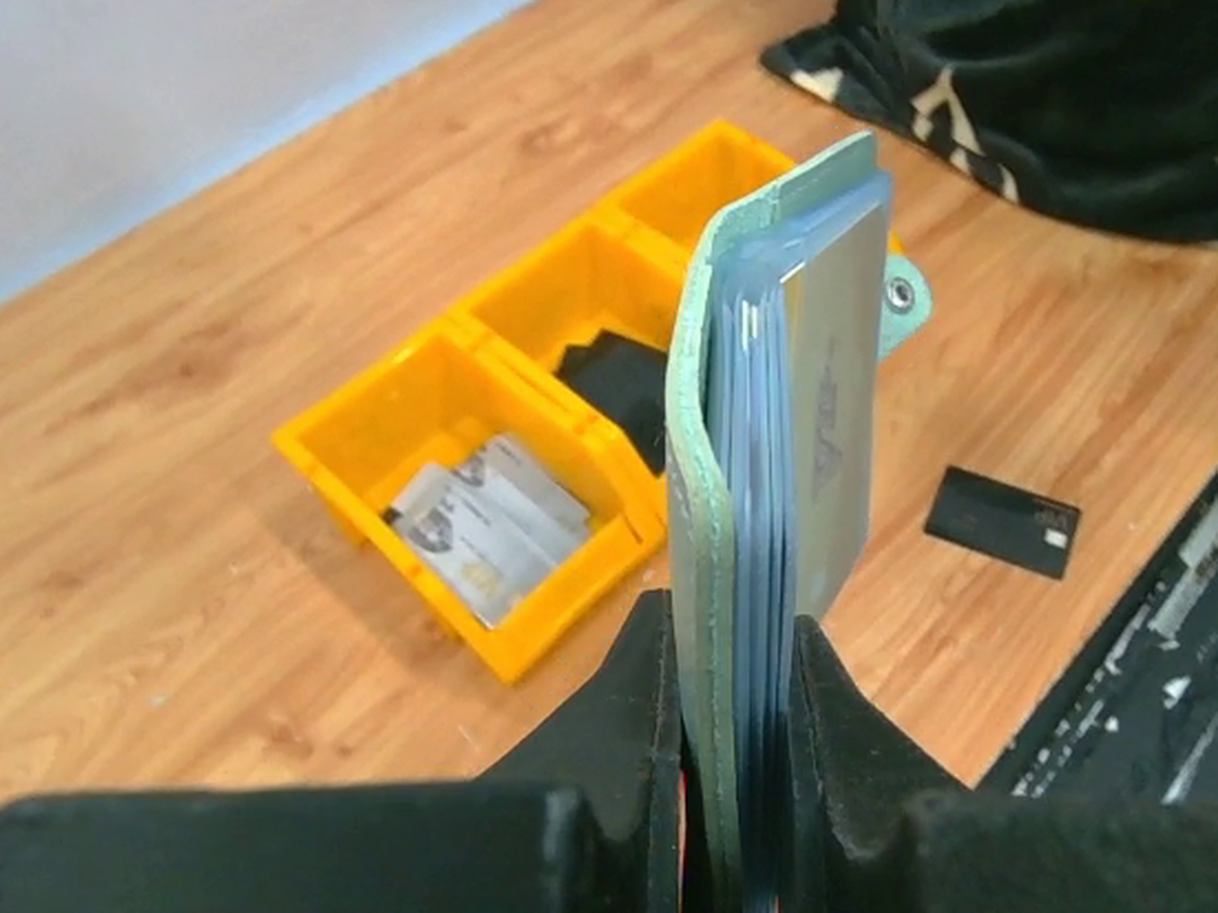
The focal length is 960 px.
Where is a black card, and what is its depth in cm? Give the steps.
Position in the image: (989, 516)
Edge pixels: (937, 499), (1070, 545)
Size in the image = √((1070 − 937)² + (545 − 499)²) = 141 px
Physical size ≈ 8.3 cm
Depth = focal length × physical size ÷ size in the image = 960 × 8.3 ÷ 141 = 56.5 cm
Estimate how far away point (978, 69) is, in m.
0.680
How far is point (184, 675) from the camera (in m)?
0.519
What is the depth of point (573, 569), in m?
0.504
